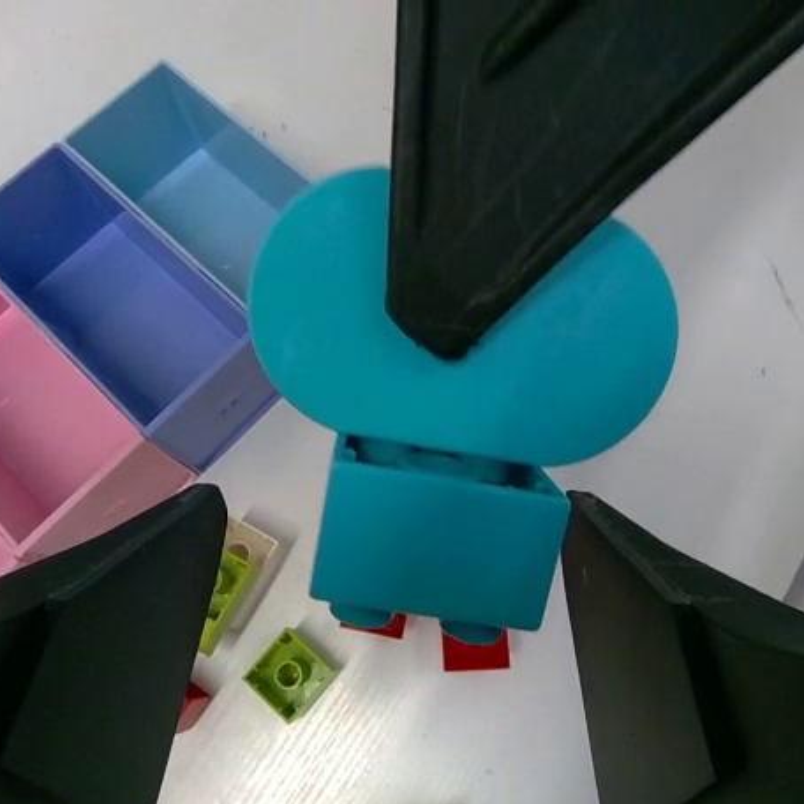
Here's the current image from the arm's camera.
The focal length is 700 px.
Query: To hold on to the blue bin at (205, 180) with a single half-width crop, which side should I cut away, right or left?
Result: right
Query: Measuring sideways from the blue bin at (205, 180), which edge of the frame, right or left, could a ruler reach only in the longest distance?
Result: right
